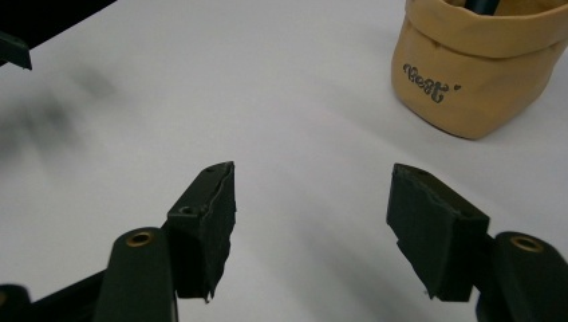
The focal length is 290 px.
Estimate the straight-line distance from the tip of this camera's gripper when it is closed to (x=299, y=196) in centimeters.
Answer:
6.9

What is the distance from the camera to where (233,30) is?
316 millimetres

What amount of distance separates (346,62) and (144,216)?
0.20 meters

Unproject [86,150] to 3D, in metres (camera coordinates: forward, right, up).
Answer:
(0.263, -0.179, 0.009)

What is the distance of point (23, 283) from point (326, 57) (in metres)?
0.28

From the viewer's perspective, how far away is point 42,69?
1.287ft

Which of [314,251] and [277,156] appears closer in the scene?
[314,251]

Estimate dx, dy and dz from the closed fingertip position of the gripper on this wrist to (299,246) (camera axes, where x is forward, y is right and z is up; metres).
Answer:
(0.049, 0.000, -0.041)

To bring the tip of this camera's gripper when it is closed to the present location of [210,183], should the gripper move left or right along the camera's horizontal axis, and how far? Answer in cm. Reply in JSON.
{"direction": "left", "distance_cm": 3.0}

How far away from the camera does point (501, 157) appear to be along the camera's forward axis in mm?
162

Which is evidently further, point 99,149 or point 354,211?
point 99,149

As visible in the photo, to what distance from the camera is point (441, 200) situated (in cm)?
7.5

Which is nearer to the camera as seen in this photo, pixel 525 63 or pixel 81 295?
pixel 81 295

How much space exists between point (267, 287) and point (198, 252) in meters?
0.10

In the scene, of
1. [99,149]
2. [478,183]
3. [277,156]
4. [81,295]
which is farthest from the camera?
[99,149]

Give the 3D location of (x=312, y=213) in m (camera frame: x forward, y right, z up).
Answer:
(0.170, 0.017, -0.031)

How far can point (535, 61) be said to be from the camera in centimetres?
13.0

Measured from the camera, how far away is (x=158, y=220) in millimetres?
196

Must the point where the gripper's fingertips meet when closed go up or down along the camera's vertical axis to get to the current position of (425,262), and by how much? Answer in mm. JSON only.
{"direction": "down", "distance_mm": 21}

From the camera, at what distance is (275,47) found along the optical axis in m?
0.28

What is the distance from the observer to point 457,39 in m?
0.13

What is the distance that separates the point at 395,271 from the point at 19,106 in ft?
1.45

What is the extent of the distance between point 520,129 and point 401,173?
127mm

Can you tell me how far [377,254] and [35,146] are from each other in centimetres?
33.3

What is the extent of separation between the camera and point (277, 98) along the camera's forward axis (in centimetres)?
23.5

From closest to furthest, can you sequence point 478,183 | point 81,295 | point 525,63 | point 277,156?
point 81,295 < point 525,63 < point 478,183 < point 277,156

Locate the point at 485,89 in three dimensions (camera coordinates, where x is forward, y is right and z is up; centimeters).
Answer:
(14.2, 9.9, 3.5)
